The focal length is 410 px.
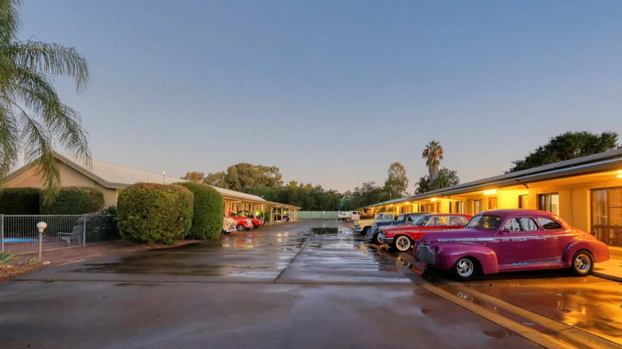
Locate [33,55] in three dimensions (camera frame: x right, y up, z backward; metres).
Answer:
(-7.76, 3.33, -11.64)

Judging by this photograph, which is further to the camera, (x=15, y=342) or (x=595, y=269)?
(x=595, y=269)

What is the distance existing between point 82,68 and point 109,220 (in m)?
10.6

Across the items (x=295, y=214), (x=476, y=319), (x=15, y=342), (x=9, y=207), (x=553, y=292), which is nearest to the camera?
(x=15, y=342)

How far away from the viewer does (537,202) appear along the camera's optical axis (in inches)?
707

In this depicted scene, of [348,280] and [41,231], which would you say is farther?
[41,231]

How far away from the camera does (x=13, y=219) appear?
51.6 feet

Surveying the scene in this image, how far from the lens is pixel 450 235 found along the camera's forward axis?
34.9 ft

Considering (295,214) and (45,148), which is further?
(295,214)

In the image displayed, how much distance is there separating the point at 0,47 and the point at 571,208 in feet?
62.5

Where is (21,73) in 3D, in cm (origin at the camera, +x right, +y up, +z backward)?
(-808, 283, -1162)

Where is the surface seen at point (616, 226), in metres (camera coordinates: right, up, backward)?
(9.86, -1.69, -13.33)

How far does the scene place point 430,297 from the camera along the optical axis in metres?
8.14

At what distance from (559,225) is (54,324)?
11.0 meters

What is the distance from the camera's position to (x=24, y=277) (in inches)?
396

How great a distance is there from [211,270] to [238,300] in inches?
153

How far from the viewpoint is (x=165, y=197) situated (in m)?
17.7

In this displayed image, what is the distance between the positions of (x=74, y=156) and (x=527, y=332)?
12.6 meters

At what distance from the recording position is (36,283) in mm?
9373

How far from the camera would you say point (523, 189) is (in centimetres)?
1909

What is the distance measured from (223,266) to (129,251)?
6063 mm

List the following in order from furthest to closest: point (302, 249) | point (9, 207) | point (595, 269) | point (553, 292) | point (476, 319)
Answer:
point (9, 207)
point (302, 249)
point (595, 269)
point (553, 292)
point (476, 319)

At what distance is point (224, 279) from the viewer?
995cm
